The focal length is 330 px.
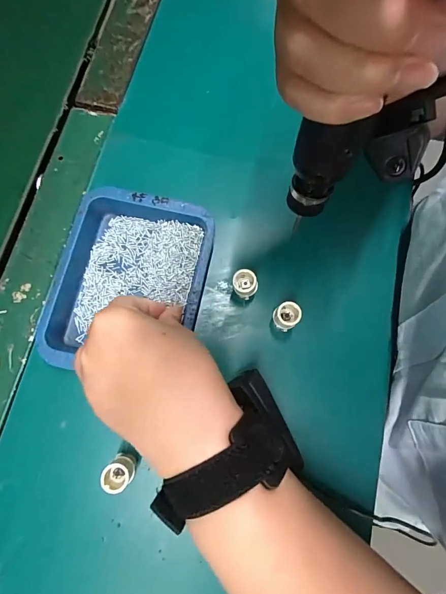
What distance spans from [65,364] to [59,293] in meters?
0.059

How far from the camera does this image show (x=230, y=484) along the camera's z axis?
0.157m

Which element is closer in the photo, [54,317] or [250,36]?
[54,317]

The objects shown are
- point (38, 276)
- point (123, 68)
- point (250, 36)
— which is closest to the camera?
point (38, 276)

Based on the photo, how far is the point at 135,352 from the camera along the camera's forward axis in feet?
0.620

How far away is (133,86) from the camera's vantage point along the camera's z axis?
34.9 cm

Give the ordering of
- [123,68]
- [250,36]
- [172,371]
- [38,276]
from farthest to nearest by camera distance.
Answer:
[250,36] → [123,68] → [38,276] → [172,371]

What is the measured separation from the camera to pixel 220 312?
0.974ft

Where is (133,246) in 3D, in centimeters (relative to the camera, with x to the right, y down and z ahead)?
(-8.2, -4.6, 30.1)

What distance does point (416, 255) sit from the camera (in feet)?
0.890

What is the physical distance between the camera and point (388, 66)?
0.116 meters

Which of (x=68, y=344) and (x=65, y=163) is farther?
(x=65, y=163)

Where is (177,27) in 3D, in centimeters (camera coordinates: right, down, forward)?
(-5.2, -30.7, 37.5)

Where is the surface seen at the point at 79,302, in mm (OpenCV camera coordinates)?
(-126, 5, 289)

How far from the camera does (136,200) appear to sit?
0.950 ft

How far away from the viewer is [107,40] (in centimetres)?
35.6

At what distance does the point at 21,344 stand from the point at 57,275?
6.8cm

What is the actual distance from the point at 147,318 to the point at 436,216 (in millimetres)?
226

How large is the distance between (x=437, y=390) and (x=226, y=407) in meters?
0.132

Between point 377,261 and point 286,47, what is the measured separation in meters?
0.225

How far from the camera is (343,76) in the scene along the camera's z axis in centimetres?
12.3

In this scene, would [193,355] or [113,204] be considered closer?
[193,355]

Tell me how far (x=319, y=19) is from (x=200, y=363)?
6.36 inches
